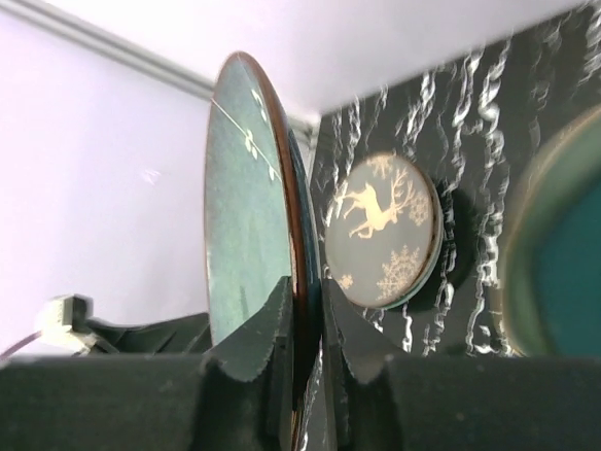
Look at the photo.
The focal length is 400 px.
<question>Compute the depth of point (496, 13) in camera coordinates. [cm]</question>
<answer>48.6 centimeters</answer>
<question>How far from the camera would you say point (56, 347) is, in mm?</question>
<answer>618 millimeters</answer>
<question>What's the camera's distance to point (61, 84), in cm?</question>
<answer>64.0 centimeters</answer>
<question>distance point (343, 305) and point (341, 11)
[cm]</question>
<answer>51.6 centimeters</answer>
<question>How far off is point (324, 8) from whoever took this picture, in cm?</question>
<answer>52.6 centimeters</answer>
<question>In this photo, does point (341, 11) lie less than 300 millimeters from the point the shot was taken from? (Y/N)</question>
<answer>N</answer>
